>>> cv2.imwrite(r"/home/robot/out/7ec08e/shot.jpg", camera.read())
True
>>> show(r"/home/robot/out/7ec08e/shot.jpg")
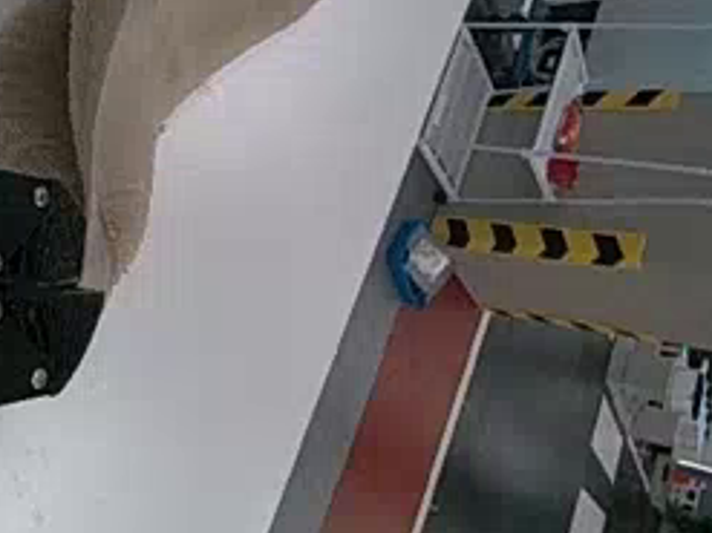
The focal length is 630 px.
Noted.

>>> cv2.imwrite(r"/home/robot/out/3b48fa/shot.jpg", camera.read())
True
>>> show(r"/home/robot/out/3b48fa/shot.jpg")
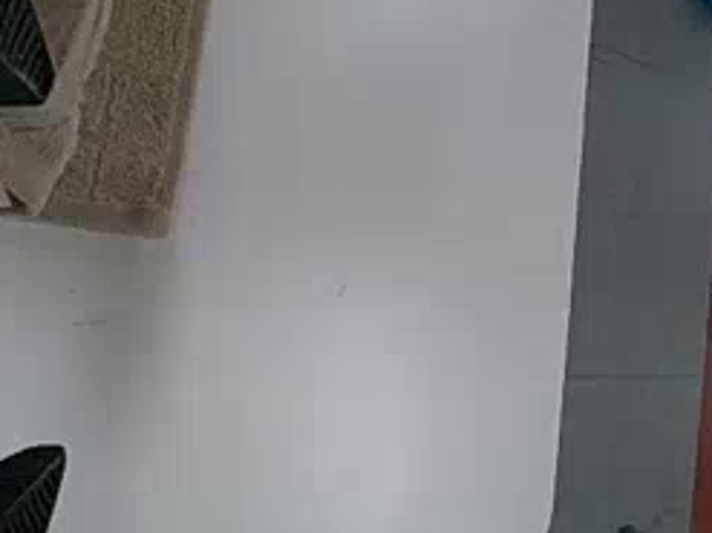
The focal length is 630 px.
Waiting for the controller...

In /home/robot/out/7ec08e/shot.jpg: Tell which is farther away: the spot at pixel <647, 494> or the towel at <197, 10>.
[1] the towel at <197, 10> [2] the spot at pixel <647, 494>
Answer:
[2] the spot at pixel <647, 494>
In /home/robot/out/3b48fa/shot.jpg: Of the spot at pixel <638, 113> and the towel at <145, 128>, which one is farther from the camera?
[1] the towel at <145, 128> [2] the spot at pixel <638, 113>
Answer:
[2] the spot at pixel <638, 113>
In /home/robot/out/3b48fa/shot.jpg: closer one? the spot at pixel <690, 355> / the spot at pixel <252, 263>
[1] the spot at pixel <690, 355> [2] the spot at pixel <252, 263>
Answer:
[2] the spot at pixel <252, 263>
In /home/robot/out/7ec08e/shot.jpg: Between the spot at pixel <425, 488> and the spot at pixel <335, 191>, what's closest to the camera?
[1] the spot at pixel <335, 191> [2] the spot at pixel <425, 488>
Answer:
[1] the spot at pixel <335, 191>
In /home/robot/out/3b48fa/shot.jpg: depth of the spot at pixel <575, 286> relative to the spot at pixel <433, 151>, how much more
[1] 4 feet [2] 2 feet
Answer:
[1] 4 feet
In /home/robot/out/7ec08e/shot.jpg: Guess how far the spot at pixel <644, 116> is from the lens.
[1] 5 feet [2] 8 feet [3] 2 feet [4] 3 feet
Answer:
[2] 8 feet
